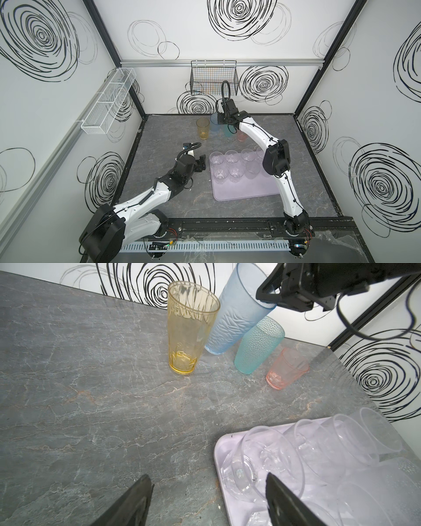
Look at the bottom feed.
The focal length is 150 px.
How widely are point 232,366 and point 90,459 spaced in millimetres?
330

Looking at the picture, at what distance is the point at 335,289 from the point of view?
17.1 centimetres

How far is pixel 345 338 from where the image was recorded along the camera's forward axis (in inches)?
25.64

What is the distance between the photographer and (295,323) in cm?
58.1

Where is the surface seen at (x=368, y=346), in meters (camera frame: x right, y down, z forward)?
(0.639, -0.186, 0.590)

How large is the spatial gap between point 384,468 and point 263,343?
10.37 inches

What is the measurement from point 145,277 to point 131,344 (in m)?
0.22

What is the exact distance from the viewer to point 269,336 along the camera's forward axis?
0.961 feet

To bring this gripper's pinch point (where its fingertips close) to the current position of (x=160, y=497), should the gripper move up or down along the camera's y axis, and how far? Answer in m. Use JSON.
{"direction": "down", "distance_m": 0.076}

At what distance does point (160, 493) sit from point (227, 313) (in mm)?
280

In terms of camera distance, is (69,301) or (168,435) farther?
(69,301)

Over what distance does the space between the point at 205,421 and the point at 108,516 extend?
0.22m

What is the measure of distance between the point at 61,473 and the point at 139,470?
0.09 meters

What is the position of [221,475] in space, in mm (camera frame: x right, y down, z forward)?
(18, 113, 226)

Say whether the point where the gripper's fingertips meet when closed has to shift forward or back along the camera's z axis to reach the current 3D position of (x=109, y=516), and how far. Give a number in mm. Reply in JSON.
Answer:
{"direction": "back", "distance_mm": 32}

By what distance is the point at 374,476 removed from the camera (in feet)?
0.69

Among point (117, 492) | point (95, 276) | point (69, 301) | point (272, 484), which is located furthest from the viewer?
point (95, 276)

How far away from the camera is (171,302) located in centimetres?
21.8

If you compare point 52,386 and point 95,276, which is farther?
point 95,276

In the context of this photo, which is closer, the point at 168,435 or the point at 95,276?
the point at 168,435

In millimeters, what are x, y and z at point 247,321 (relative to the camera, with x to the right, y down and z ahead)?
(66, -121, 255)

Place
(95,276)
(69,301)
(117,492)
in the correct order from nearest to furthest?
(117,492) → (69,301) → (95,276)

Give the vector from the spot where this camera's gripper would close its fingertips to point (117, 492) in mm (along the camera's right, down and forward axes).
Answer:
(-116, 64, 94)

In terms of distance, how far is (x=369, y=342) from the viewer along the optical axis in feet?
1.94

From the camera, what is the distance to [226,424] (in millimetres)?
290

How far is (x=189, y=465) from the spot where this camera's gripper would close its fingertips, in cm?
14.9

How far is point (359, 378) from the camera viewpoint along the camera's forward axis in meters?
0.61
